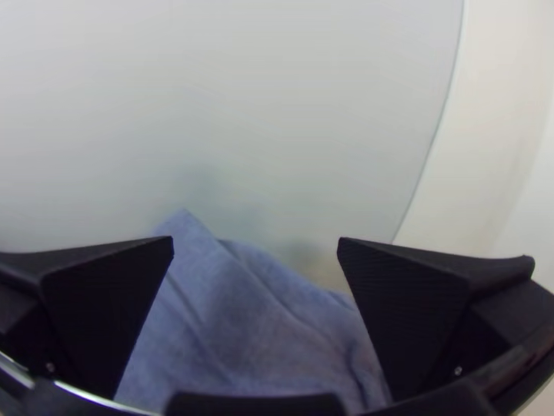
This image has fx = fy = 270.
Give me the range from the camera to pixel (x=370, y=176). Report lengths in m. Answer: roughly 0.459 meters
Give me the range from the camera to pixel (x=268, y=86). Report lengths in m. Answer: roughly 0.314 meters
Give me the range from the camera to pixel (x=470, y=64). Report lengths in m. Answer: roughly 0.386 meters
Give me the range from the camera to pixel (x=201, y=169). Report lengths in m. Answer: roughly 0.350 meters
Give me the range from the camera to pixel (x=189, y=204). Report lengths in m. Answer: roughly 0.373 meters
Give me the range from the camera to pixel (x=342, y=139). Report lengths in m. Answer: roughly 0.396 meters
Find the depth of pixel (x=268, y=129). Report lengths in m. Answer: roughly 0.348 meters
